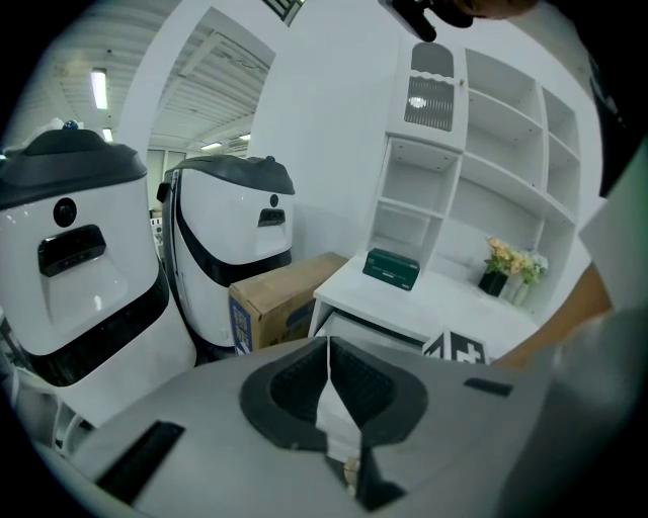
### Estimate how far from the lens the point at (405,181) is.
About 68.9 centimetres

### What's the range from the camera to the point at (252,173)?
About 48.1 centimetres

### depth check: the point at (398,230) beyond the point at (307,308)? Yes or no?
Yes

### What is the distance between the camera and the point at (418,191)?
About 67.5 centimetres

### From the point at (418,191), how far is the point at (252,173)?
About 76.8 centimetres

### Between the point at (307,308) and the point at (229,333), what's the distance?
About 41.9 centimetres

